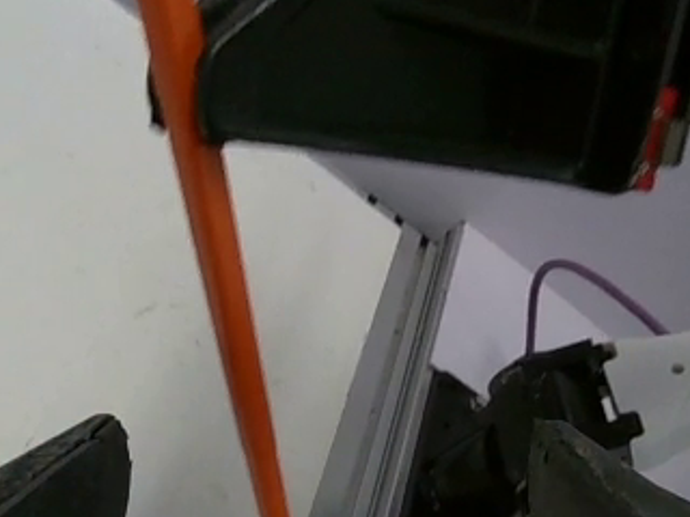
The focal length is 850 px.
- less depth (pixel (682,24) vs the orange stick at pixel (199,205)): orange stick at pixel (199,205)
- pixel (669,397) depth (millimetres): 441
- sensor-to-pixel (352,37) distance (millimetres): 130
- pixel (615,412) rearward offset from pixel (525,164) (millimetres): 288
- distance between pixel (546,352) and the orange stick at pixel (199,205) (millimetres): 380
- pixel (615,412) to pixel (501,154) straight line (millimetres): 328
